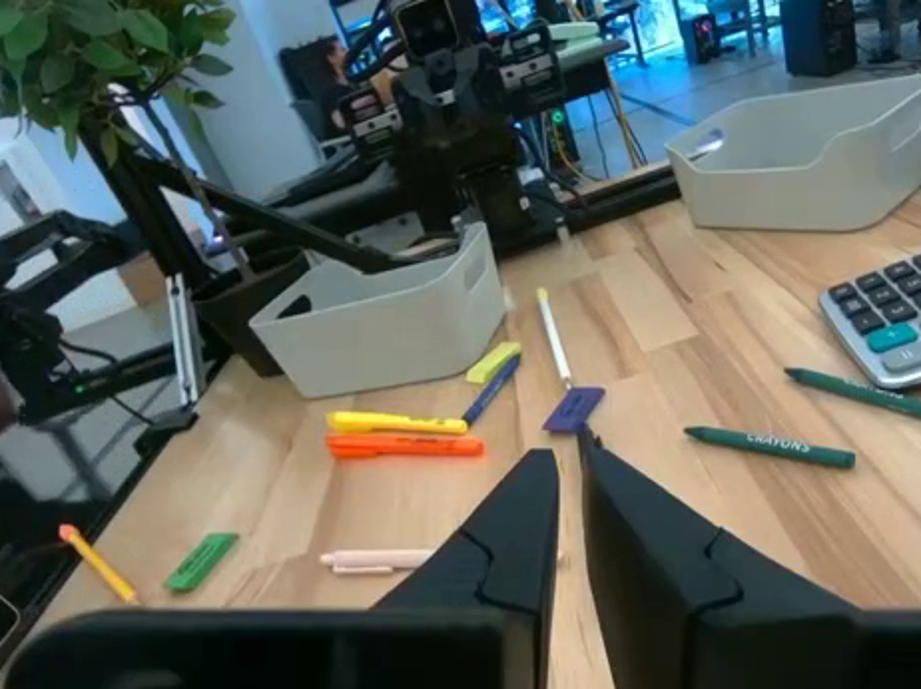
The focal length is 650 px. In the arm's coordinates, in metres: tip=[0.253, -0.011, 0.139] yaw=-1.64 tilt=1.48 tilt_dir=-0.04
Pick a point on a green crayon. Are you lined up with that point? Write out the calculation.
Green crayon: pixel (792, 449)
Going straight down, the gripper lands: below the picture
Offset right in the picture: about 0.084 m
Offset up in the picture: about 0.175 m
Picture right, in the arm's axes = (cos(yaw), sin(yaw)) = (cos(-1.64), sin(-1.64)) = (-0.069, -0.998)
Picture up, in the arm's axes = (-sin(yaw), cos(yaw)) = (0.998, -0.069)
Move = offset right * picture right + offset up * picture up = 0.084 * (-0.069, -0.998) + 0.175 * (0.998, -0.069) = (0.169, -0.096) m
New position = tip + move = (0.253, -0.011) + (0.169, -0.096) = (0.422, -0.107) m
Length of the move = sqrt(0.169^2 + (-0.096)^2) = 0.194 m
Lined up (within 0.02 m)? 0.194 >= 0.02, so no
